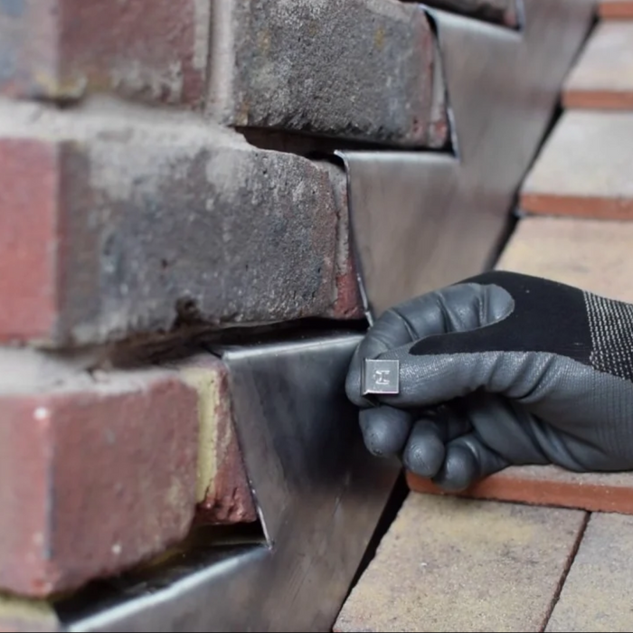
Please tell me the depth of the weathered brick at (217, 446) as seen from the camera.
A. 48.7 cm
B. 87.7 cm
A. 48.7 cm
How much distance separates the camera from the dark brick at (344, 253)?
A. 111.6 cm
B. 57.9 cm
B. 57.9 cm
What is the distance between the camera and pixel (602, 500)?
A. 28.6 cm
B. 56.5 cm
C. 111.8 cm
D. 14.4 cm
B. 56.5 cm
